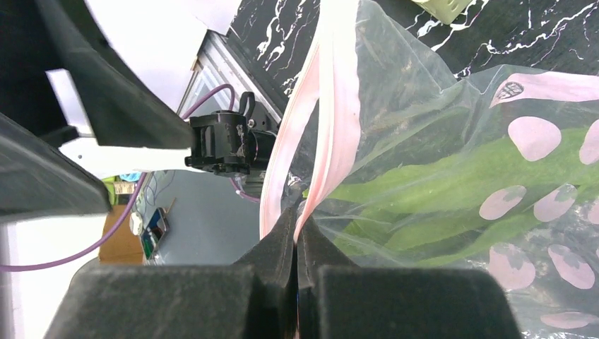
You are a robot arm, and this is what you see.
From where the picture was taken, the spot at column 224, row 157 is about 0.381m away.
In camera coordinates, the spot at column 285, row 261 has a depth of 0.083m.
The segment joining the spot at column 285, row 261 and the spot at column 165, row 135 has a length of 0.139m.
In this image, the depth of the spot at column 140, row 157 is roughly 0.388m.
